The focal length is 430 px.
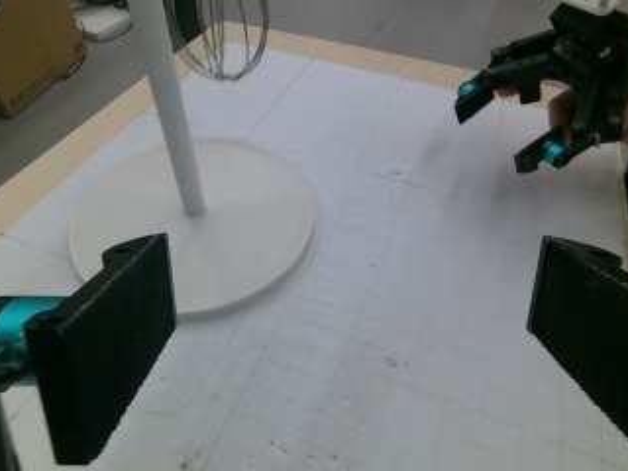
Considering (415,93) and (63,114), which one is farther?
(63,114)

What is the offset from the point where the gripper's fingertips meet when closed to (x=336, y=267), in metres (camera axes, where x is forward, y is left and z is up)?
(0.238, -0.010, -0.019)

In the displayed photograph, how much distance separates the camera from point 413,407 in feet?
0.911

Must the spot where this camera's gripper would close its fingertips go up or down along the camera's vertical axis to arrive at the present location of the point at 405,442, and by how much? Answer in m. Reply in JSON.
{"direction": "down", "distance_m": 0.121}

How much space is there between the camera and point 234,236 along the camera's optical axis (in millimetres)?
354

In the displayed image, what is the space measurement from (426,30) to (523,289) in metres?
2.006

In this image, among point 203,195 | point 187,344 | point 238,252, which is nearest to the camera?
point 187,344

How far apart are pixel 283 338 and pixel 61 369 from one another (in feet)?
0.831

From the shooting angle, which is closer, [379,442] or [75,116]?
[379,442]

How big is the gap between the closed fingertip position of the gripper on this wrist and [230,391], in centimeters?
20.2

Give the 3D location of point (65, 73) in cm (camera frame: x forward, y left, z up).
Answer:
(170.5, 100.6, 65.6)

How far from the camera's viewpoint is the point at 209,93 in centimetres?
51.7

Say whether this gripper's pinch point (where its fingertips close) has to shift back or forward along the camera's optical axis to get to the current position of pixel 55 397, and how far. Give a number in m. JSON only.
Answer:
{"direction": "back", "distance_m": 0.052}

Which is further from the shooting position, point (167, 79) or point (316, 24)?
point (316, 24)

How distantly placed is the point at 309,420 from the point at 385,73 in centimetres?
46.5

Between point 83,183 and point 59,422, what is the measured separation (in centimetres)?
39.5

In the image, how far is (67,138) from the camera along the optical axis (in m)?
0.482

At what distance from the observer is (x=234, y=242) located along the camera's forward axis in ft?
1.149

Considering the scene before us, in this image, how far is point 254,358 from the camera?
11.64 inches

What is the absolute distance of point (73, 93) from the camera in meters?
1.635

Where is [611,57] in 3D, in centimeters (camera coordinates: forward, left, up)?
(31.7, -22.2, 13.2)

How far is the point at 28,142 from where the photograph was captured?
1.431m

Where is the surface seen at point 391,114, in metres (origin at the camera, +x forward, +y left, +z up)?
(0.500, -0.091, 0.142)

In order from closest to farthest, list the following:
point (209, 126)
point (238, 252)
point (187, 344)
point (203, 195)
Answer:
point (187, 344), point (238, 252), point (203, 195), point (209, 126)

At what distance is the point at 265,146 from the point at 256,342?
211mm

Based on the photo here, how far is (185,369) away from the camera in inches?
11.33

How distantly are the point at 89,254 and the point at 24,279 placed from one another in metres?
0.053
